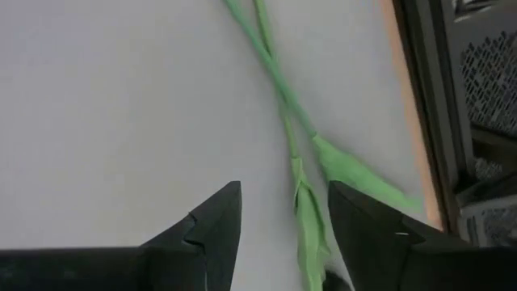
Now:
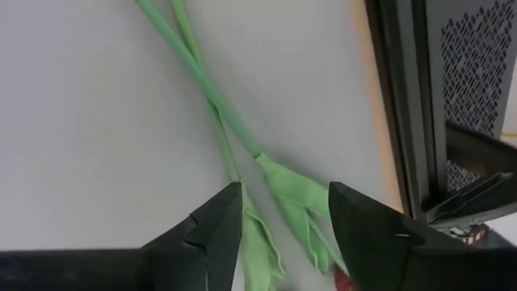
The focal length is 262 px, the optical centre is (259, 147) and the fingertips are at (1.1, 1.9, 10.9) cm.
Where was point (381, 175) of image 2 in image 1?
[414, 159]
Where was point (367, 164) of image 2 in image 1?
[401, 149]
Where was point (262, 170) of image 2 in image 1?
[316, 148]
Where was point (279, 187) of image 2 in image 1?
[327, 165]
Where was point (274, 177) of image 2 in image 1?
[323, 156]
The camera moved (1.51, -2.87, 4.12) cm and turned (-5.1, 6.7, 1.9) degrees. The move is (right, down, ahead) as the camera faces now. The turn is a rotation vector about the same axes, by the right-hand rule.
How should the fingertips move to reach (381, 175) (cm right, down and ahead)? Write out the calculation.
Match in image 1: (414, 159)
Lens distortion: small
Without the rotation = (414, 159) rotated by (5.1, -6.7, -1.9) degrees = (375, 131)
Parallax in y = 131 - 175 = -44 px
Pixels from centre = 131 - 147 = -16 px
Depth = (focal length · move down - pixels from centre · move ahead) / parallax = (262 · (-2.87) - (-16) · 4.12) / (-44) = (-751.94 - (-65.92)) / (-44) = -686.02 / (-44) = 15.6 cm
Right of the camera = (x - centre x) · depth / focal length = (381 - 259) · 15.6 / 262 = 7.3 cm
Down from the camera = (y - centre y) · depth / focal length = (175 - 147) · 15.6 / 262 = 1.7 cm
From the fingertips = (right, down, depth) - fingertips = (7.3, 1.7, 15.6) - (1.1, 1.9, 10.9) = (6.2, -0.2, 4.7) cm
Between the fingers? no
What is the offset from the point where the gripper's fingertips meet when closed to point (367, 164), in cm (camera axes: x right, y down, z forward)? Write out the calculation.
Match in image 1: (401, 149)
Lens distortion: small
Without the rotation = (401, 149) rotated by (5.1, -6.7, -1.9) degrees = (364, 122)
Parallax in y = 122 - 164 = -42 px
Pixels from centre = 122 - 147 = -25 px
Depth = (focal length · move down - pixels from centre · move ahead) / parallax = (262 · (-2.87) - (-25) · 4.12) / (-42) = (-751.94 - (-103)) / (-42) = -648.94 / (-42) = 15.5 cm
Right of the camera = (x - centre x) · depth / focal length = (367 - 259) · 15.5 / 262 = 6.4 cm
Down from the camera = (y - centre y) · depth / focal length = (164 - 147) · 15.5 / 262 = 1.0 cm
From the fingertips = (right, down, depth) - fingertips = (6.4, 1.0, 15.5) - (1.1, 1.9, 10.9) = (5.3, -0.9, 4.6) cm
Between the fingers? no
